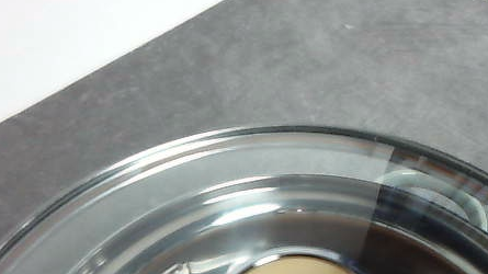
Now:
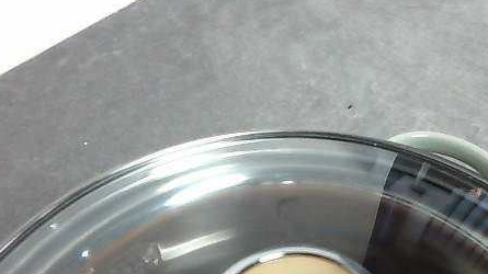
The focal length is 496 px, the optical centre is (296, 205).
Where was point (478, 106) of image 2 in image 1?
[461, 142]
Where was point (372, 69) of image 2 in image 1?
[366, 107]
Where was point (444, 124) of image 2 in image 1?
hidden
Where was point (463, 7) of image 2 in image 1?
[448, 50]
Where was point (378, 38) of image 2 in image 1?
[372, 79]
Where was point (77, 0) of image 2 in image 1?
[98, 41]
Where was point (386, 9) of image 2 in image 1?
[378, 52]
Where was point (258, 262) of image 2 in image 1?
moved
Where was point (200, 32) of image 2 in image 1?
[209, 71]
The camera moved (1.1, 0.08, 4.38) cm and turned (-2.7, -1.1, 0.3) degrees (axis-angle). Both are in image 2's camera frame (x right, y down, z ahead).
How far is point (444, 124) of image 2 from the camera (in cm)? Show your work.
In image 1: hidden, so can't triangulate
Depth by eye ≈ 43.6 cm
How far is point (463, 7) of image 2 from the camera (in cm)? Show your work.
In image 1: (448, 50)
Lens distortion: small
With the camera's turn undone = (448, 50) rotated by (2.7, 1.1, -0.3) degrees = (460, 22)
Disparity in y = 22 - 7 = 15 px
Pixels from centre = 22 - 205 = -183 px
Depth = (focal length × move down - pixels from centre × move ahead) / disparity = (496 × 0.08 - (-183) × 4.38) / 15 = (39.68 - (-801.54)) / 15 = 841.22 / 15 = 56.1 cm
